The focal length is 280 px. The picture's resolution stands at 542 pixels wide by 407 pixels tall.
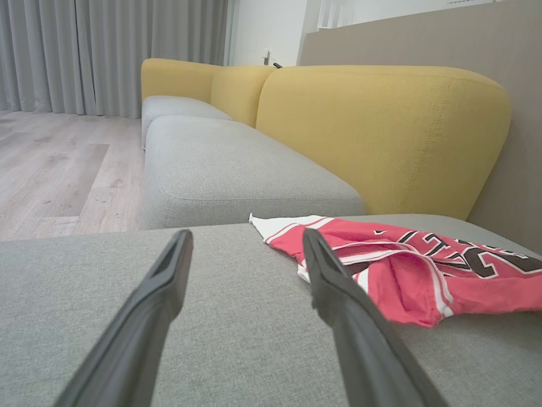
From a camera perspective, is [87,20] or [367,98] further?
[87,20]

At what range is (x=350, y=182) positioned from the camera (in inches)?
34.62

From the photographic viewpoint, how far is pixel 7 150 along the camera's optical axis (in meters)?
1.52

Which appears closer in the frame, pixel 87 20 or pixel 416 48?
pixel 416 48

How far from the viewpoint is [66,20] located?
8.273 ft

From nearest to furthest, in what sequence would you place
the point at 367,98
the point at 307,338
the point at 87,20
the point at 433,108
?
the point at 307,338, the point at 433,108, the point at 367,98, the point at 87,20

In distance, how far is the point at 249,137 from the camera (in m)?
1.12

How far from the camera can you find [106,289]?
0.24 metres

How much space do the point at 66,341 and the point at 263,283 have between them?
17.7 cm

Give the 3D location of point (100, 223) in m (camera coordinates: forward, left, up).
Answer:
(0.997, 0.656, -0.074)

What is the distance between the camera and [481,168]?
76.6 centimetres

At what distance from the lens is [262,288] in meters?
0.28

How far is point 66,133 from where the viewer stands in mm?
2095

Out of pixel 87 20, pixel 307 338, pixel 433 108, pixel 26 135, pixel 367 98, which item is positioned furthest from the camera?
pixel 87 20

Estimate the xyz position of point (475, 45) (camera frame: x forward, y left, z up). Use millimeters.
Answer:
(876, -615, 475)

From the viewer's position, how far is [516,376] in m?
0.25

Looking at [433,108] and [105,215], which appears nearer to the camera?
[433,108]

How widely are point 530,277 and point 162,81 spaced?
9.229 feet

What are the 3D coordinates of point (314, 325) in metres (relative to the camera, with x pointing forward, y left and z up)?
(0.244, -0.038, -0.108)

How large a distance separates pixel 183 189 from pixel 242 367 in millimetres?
458

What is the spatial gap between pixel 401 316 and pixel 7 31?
3.79 m

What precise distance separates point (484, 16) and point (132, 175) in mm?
1584

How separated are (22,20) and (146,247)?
351.0cm
